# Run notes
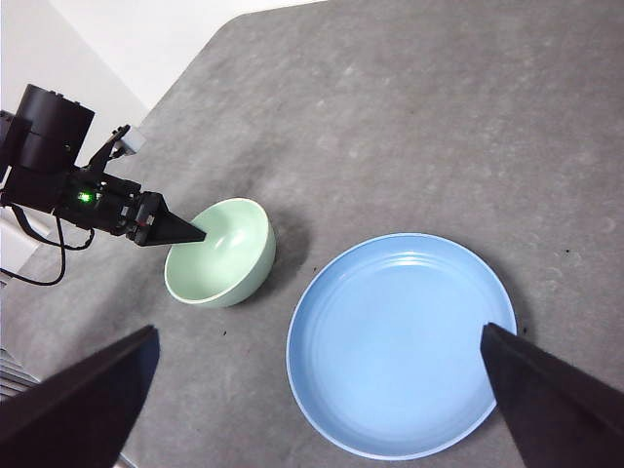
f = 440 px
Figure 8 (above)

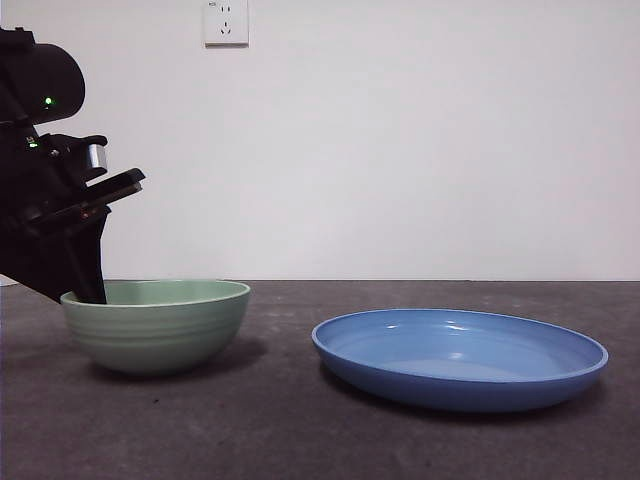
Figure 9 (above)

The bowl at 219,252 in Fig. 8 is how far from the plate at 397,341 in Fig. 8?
The distance is about 25.7 centimetres.
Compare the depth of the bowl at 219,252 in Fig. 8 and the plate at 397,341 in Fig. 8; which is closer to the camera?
Going with the plate.
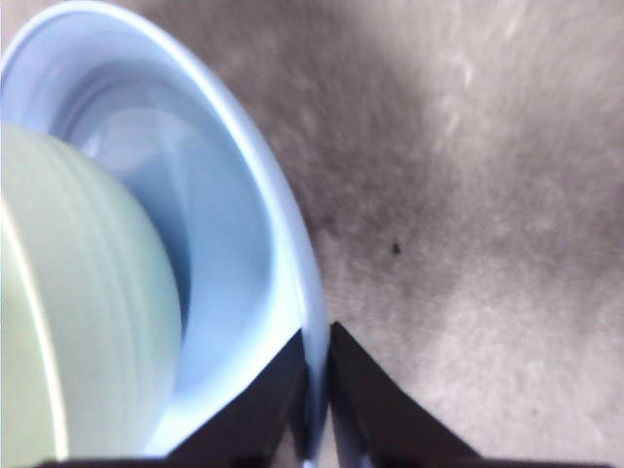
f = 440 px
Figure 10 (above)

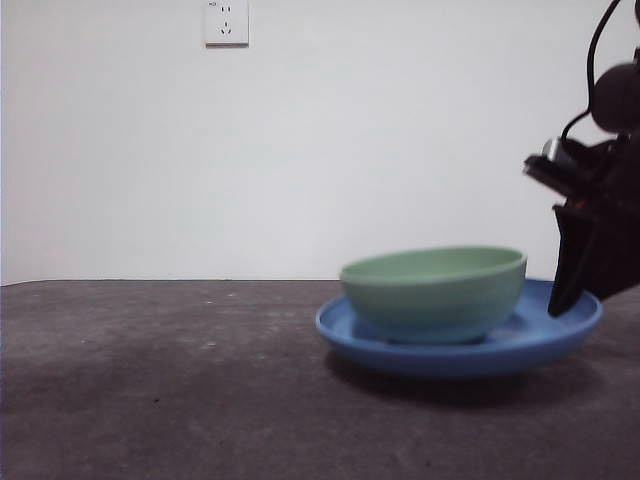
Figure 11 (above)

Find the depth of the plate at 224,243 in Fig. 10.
Somewhere near 14.4 centimetres.
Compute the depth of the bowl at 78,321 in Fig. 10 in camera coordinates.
10.2 centimetres from the camera.
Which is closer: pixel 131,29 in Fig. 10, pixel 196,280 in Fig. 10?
I'd say pixel 131,29 in Fig. 10.
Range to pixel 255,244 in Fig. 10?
Roughly 13.6 centimetres.
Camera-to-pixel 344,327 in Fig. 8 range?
Pixel 344,327 in Fig. 8 sits about 41.9 centimetres away.
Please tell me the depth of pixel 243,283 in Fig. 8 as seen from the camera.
I'd say 45.1 centimetres.
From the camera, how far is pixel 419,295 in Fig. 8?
41.0 centimetres from the camera.
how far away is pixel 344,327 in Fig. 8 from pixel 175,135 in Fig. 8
Around 54.0 centimetres, point to point.
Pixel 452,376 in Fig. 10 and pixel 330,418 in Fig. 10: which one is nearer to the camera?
The nearer one is pixel 330,418 in Fig. 10.
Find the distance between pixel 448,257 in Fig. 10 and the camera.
14.0 centimetres from the camera.
